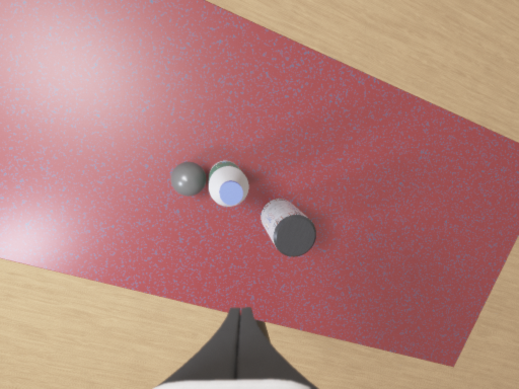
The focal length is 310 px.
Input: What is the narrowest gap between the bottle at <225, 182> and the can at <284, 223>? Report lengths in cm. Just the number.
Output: 6.0
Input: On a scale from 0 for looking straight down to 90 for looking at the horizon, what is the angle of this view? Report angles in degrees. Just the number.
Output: 14
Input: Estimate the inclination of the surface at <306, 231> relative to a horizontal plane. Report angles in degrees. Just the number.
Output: 0
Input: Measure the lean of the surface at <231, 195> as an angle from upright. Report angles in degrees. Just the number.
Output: 90
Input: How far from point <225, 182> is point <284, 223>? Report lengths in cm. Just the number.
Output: 11.2
